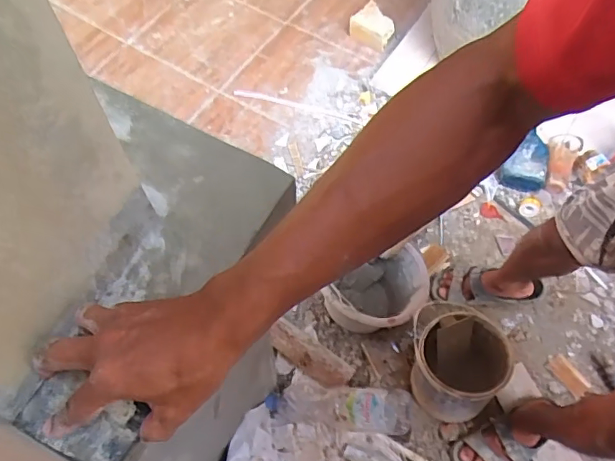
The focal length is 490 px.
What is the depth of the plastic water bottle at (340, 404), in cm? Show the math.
Edges: (268, 398), (412, 416)
Real size ~ 30.7 cm
Size in pixels = sqrt((412 - 268)**2 + (416 - 398)**2) = 145 px
Depth = focal length * real size / size in pixels = 490 * 30.7 / 145 = 103.7 cm
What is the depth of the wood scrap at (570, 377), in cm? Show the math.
Edges: (551, 357), (586, 394)
Real size ~ 12.0 cm
Size in pixels = sqrt((586 - 551)**2 + (394 - 357)**2) = 51 px
Depth = focal length * real size / size in pixels = 490 * 12.0 / 51 = 115.3 cm
